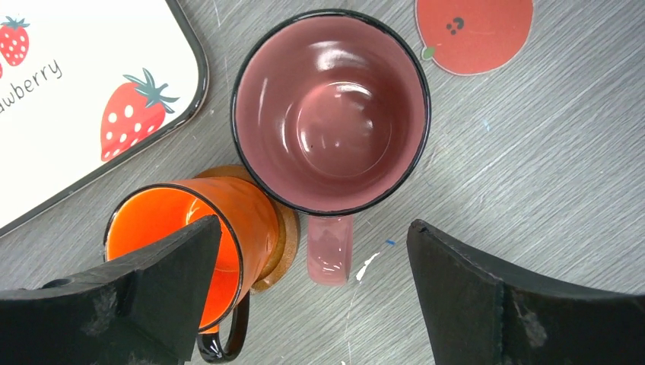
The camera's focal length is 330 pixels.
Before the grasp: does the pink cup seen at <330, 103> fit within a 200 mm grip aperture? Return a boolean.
True
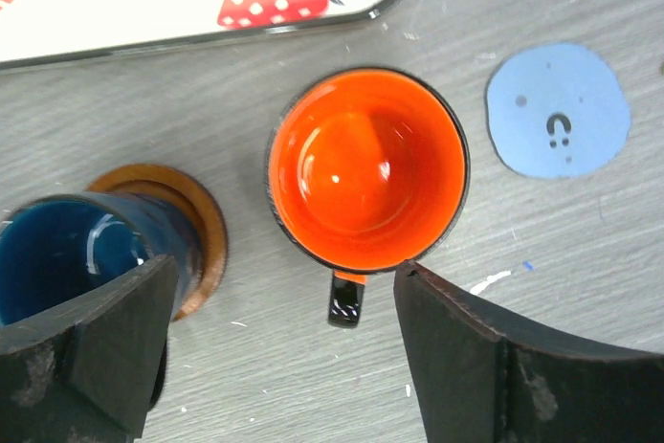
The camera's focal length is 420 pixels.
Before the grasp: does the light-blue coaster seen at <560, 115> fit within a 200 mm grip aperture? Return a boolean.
True
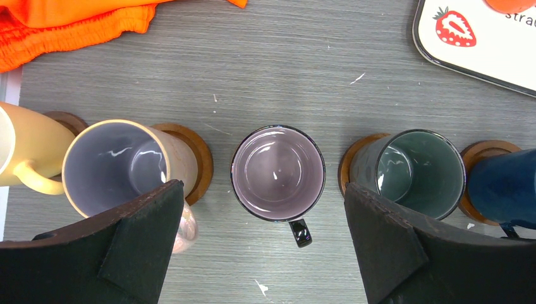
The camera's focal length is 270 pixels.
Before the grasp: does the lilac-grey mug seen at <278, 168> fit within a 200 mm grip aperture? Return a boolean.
True
